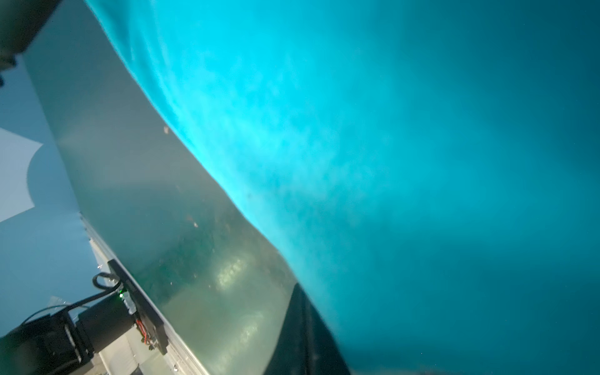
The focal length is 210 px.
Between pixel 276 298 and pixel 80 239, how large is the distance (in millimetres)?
664

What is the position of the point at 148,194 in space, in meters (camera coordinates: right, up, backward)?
(-0.126, -0.013, -0.174)

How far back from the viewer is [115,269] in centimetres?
36.0

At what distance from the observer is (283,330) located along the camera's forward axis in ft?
0.225

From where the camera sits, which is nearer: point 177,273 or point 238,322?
point 238,322

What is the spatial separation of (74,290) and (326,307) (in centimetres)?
78.9

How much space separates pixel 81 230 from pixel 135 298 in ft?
1.098

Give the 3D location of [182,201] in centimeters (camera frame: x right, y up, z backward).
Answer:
(-7.9, -1.5, -14.1)

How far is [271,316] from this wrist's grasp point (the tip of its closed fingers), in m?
0.036

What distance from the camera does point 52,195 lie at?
0.449 meters

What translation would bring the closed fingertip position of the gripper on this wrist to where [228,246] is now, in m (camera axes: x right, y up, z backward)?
(-0.041, 0.013, -0.029)

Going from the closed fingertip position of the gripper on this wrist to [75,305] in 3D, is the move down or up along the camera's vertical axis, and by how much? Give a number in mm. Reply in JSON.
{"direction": "down", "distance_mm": 134}

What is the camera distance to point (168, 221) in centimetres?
16.5

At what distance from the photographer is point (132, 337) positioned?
343mm

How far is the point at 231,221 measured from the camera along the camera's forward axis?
114mm

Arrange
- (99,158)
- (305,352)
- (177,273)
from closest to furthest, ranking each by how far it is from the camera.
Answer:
(305,352) → (177,273) → (99,158)

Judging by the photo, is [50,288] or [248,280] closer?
[248,280]

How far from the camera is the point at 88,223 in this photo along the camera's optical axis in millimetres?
438

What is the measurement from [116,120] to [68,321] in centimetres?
31.3

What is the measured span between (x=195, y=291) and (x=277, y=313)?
10.1 centimetres

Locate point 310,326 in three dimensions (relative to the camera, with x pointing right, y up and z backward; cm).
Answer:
(0.3, -4.6, -6.9)

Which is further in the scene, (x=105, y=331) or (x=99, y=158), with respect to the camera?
(x=105, y=331)

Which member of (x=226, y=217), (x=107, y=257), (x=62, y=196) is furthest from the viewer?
(x=62, y=196)

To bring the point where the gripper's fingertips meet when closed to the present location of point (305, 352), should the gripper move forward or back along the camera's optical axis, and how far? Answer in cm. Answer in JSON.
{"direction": "back", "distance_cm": 3.3}

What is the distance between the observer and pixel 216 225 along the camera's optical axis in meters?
0.124

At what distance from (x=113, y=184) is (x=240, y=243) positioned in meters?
0.209

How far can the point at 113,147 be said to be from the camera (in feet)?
0.621
